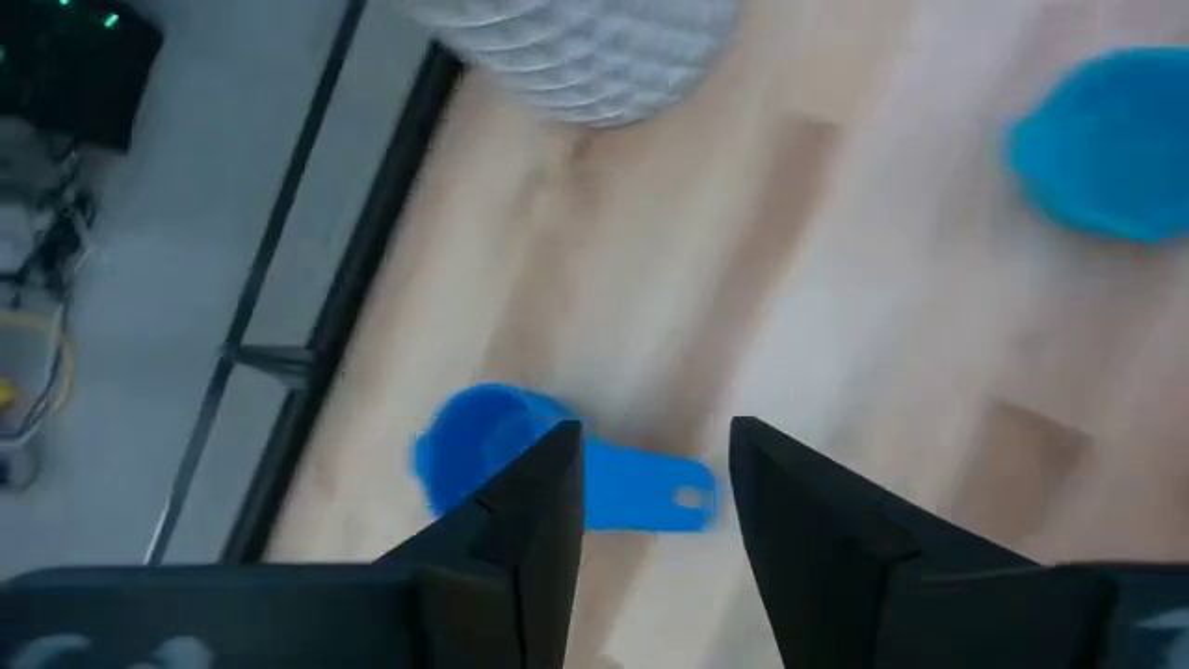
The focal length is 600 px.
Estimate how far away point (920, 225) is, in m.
0.25
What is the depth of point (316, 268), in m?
1.72
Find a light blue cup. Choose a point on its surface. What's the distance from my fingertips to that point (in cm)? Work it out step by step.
Where the fingertips would meet: pixel (655, 444), depth ≈ 11.0 cm
Light blue cup: pixel (1100, 145), depth ≈ 19.9 cm
Forward = object depth - fingertip depth = 19.9 - 11.0 = 8.9 cm
Right of the fingertips ≈ 15.8 cm
Down from the fingertips ≈ -8.4 cm
Straight-line distance = √(forward² + right² + down²) = √(8.9² + 15.8² + (-8.4)²) = 20.0 cm
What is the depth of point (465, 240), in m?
0.35
